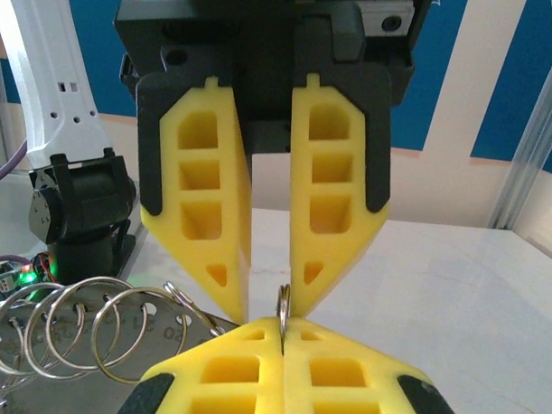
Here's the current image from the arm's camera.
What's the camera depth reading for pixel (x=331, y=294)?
~17.7 inches
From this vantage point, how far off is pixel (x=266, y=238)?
~22.2 inches
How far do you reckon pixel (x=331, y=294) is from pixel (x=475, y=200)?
~20.0 inches
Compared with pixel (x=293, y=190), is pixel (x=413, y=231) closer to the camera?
no
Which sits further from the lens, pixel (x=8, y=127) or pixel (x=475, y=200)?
pixel (x=475, y=200)
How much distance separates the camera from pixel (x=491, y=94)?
~26.7 inches
